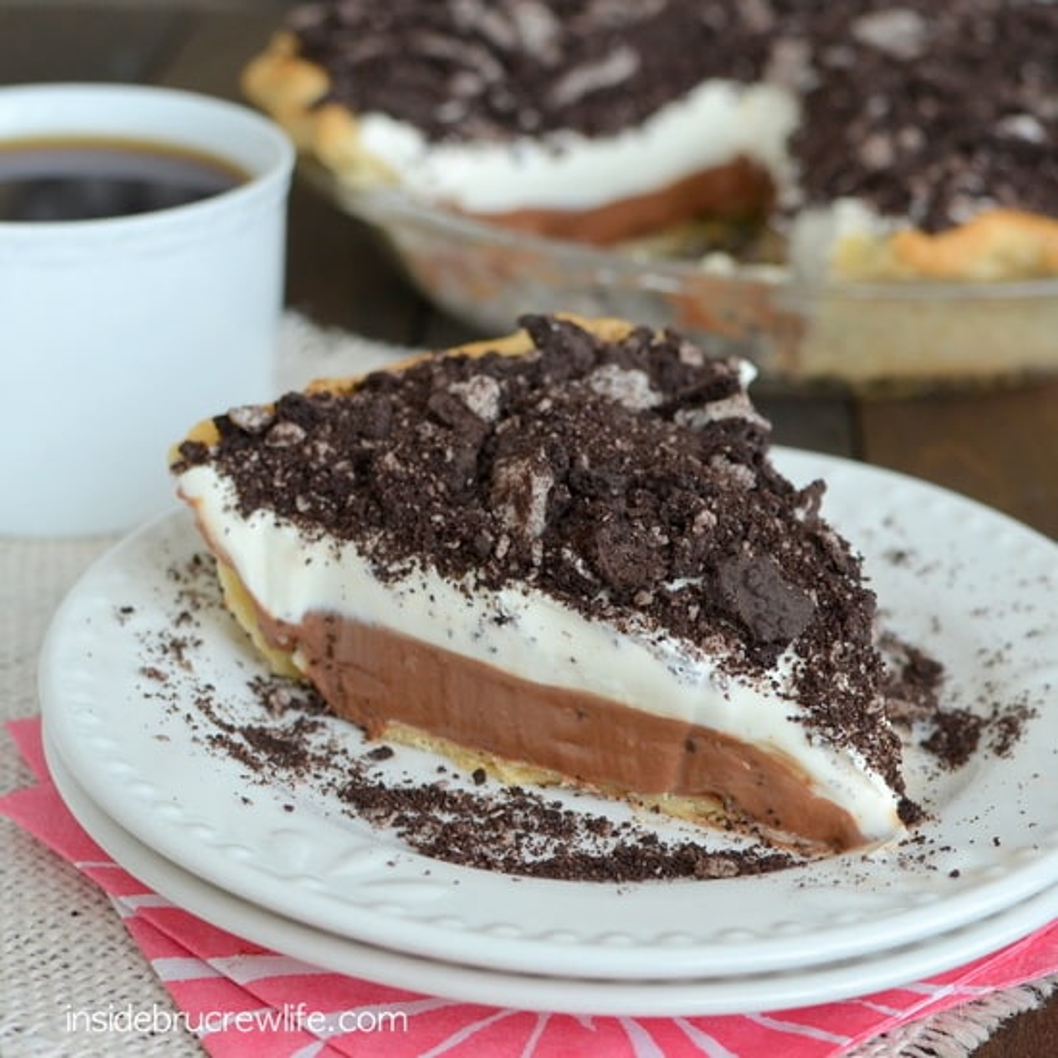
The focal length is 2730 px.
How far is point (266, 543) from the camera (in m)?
0.41
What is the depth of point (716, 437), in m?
0.42
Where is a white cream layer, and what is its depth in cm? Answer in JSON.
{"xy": [531, 645], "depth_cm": 39.5}
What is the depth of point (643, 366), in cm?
43.6
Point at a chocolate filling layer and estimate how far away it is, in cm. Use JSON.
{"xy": [553, 726], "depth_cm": 40.0}
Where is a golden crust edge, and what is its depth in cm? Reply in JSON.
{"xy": [478, 347], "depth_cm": 44.6}
